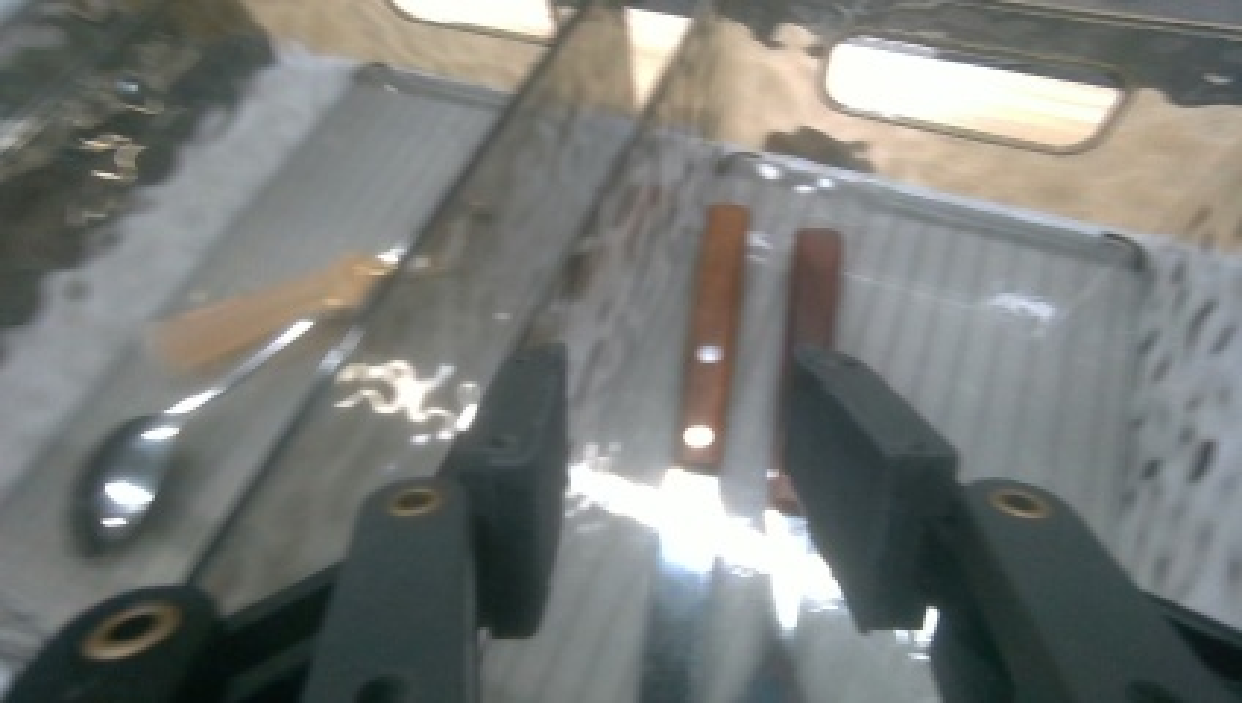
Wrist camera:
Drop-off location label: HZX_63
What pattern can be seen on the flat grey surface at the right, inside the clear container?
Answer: Parallel lines or ridges
Could you tell me the width of the wood-handled utensil at x=713, y=335 in millimeters?
Answer: 15
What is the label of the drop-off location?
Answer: HZX_63
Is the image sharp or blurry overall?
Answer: Somewhat blurry
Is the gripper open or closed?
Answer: The gripper is open.
